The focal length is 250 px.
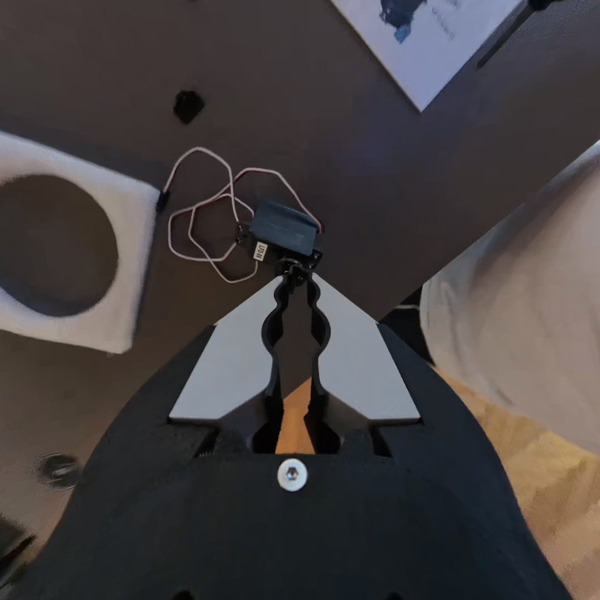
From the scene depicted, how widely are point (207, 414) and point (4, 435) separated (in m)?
0.252

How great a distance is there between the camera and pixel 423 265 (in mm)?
204

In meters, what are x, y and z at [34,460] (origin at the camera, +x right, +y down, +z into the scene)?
(-0.211, 0.128, 0.200)

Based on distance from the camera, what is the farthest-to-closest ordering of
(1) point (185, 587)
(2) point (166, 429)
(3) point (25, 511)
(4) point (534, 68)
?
(3) point (25, 511) > (4) point (534, 68) > (2) point (166, 429) > (1) point (185, 587)

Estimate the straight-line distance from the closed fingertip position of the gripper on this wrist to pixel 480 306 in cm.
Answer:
24.3

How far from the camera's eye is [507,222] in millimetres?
269

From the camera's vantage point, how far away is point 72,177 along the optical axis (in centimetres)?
15.5

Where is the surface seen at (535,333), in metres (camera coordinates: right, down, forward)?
(0.220, 0.032, 0.235)

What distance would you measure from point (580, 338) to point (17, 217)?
42.5 cm

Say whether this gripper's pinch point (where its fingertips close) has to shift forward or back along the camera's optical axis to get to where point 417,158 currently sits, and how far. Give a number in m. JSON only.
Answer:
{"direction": "forward", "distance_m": 0.035}

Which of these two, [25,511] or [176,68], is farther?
[25,511]

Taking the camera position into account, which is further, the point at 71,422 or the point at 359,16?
the point at 71,422

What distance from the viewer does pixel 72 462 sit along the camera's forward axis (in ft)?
0.670

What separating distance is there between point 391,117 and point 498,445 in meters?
2.096

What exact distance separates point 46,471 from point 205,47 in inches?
13.19

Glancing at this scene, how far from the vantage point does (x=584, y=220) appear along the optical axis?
0.204 meters

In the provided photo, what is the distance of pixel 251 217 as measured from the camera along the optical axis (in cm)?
18.2

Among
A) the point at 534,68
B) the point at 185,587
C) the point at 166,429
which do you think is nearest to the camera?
the point at 185,587

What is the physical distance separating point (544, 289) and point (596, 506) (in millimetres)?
2787

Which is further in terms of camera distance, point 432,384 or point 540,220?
point 540,220

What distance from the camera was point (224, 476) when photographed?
5.0 centimetres

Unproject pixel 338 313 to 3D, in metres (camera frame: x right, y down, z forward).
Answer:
(0.016, 0.005, 0.102)

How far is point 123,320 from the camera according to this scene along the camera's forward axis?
0.570 feet

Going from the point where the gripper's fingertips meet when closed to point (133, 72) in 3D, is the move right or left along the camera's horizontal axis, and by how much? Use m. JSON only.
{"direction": "left", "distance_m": 0.104}

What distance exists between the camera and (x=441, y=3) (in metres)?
0.170

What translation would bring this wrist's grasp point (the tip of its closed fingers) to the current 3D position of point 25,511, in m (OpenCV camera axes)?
(-0.227, 0.189, 0.056)

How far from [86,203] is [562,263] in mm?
369
